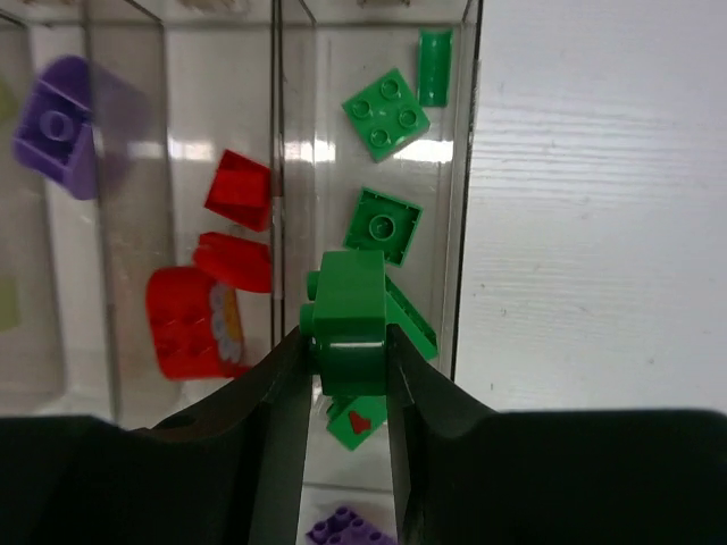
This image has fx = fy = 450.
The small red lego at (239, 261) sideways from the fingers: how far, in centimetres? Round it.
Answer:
6cm left
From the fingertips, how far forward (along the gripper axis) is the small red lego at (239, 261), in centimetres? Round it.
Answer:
about 7cm
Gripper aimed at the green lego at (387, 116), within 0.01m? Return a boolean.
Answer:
false
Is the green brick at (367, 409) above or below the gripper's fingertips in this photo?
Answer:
below
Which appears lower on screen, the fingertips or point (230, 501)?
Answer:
point (230, 501)
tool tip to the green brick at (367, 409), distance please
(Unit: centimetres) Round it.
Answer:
about 10cm
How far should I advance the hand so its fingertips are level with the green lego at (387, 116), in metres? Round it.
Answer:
about 0.11m
